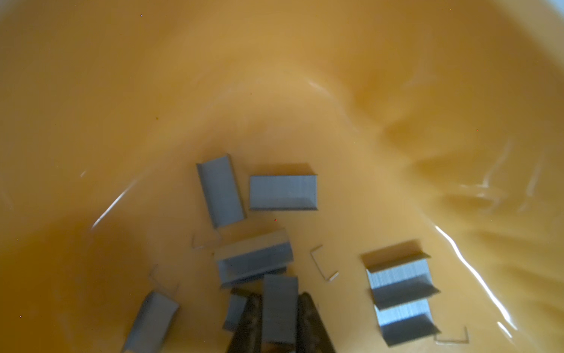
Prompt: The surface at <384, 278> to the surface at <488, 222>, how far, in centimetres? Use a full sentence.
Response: The surface at <488, 222> lies at a distance from the surface at <384, 278> of about 3.9 cm.

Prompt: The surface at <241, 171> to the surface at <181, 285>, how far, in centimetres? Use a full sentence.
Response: The surface at <181, 285> lies at a distance from the surface at <241, 171> of about 4.9 cm.

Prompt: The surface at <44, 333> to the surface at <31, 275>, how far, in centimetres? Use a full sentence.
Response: The surface at <31, 275> lies at a distance from the surface at <44, 333> of about 2.0 cm.

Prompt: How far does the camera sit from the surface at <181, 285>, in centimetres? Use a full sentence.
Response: In this image, the depth of the surface at <181, 285> is roughly 10.4 cm.

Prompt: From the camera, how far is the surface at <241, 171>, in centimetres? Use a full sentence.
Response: The depth of the surface at <241, 171> is 10.2 cm.

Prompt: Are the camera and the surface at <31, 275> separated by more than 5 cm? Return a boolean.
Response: true

